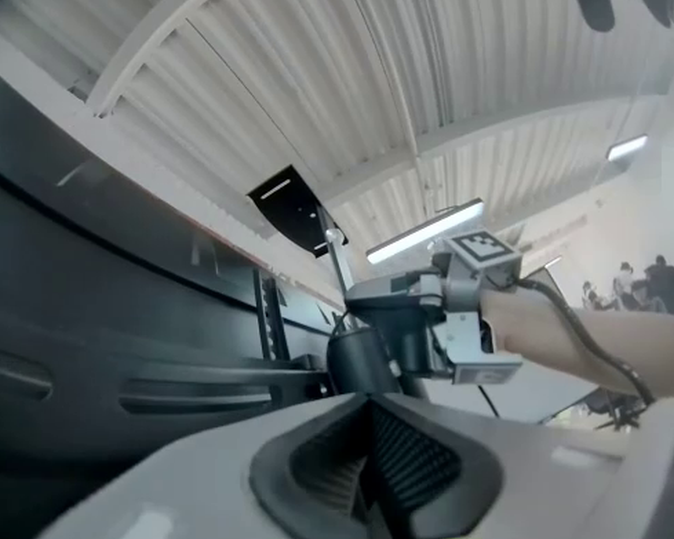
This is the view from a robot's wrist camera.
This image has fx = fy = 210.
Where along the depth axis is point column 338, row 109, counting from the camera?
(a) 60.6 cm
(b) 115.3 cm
b
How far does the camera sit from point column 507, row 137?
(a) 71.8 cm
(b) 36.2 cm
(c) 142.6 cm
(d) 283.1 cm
c
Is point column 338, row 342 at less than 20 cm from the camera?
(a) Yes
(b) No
a
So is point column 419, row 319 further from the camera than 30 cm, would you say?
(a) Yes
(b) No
b
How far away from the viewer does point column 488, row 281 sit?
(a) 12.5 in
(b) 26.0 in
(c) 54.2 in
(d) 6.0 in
d
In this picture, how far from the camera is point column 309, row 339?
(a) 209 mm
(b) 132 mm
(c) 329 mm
c
